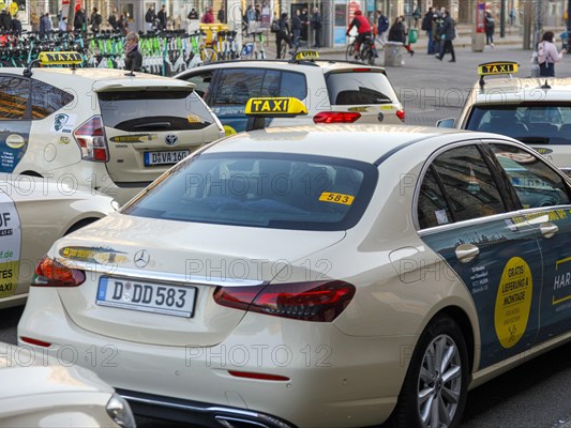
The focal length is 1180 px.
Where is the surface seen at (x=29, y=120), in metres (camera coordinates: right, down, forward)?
(-2.30, -0.84, 10.64)

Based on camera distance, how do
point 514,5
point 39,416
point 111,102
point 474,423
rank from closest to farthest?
point 39,416 < point 474,423 < point 111,102 < point 514,5

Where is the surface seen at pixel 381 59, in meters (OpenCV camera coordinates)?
(3.53, -5.66, 43.27)

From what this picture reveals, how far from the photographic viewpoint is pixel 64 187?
328 inches

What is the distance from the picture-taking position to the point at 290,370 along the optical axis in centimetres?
448

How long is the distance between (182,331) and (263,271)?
0.40 meters

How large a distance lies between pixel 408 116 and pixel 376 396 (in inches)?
772

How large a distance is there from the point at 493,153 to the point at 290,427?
2.26 m

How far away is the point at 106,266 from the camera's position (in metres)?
4.89

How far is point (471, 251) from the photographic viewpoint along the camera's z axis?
17.9ft

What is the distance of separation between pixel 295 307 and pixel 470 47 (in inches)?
2047

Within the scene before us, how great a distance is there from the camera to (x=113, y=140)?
407 inches

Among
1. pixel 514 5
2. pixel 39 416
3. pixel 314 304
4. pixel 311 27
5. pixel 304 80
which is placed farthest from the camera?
pixel 514 5

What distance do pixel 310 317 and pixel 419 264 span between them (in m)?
0.77

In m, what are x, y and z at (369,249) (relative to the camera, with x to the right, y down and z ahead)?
(0.35, 0.15, 4.92)

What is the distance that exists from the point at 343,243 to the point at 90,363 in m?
1.14

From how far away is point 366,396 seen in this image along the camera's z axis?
15.5ft

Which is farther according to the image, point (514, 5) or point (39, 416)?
point (514, 5)

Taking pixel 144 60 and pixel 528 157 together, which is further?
pixel 144 60

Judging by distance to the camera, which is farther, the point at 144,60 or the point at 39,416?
the point at 144,60

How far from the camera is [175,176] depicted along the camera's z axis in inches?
229

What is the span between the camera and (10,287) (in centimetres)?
753

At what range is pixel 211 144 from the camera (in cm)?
607
